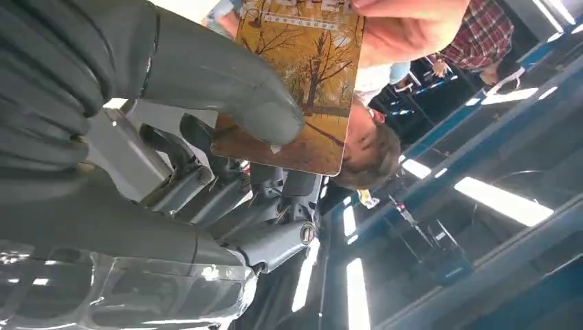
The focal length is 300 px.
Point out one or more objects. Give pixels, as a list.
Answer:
- card (302, 68)

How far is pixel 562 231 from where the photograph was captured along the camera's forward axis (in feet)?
6.79

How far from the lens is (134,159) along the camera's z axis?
1.38 metres

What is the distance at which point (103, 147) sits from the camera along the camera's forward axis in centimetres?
128.4

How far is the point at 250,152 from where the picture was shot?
0.13 meters

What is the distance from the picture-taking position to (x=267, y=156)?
0.13 meters
